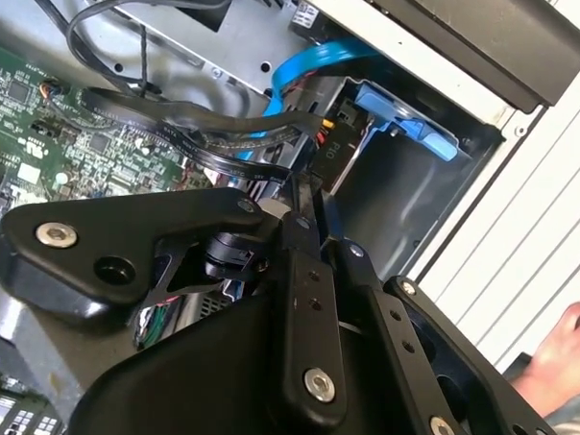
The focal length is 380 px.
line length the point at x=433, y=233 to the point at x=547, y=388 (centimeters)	54
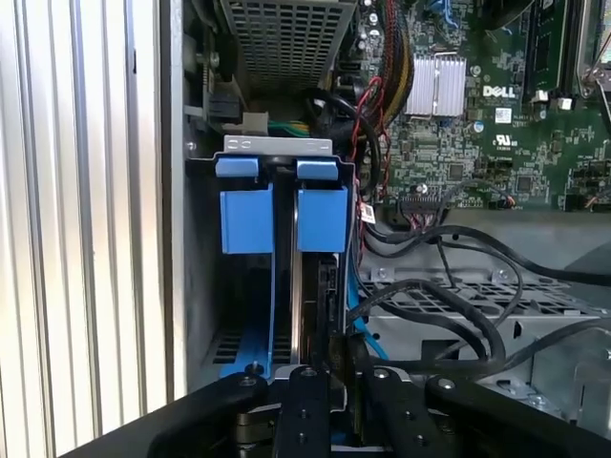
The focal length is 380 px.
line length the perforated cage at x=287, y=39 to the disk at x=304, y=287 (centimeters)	12
